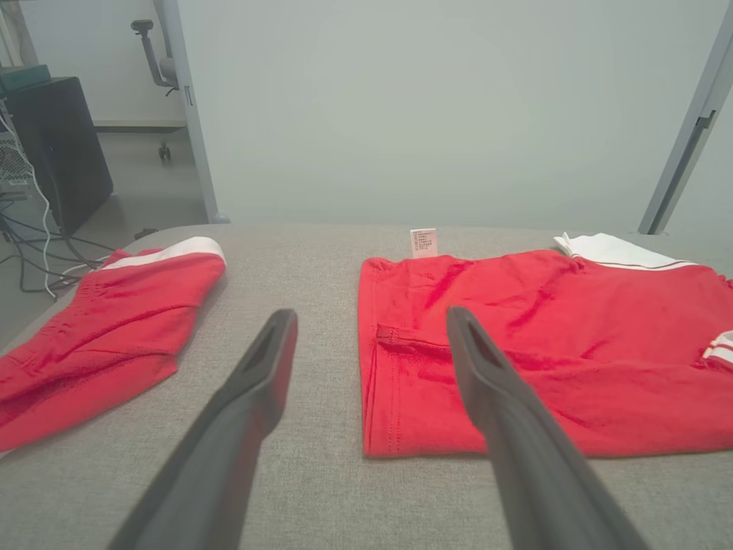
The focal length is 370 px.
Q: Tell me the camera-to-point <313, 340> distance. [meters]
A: 0.314
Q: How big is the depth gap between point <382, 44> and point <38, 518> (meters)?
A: 0.476
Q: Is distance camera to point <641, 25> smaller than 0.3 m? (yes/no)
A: No
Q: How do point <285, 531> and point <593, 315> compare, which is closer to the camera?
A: point <285, 531>
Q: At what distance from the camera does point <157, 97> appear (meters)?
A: 2.568
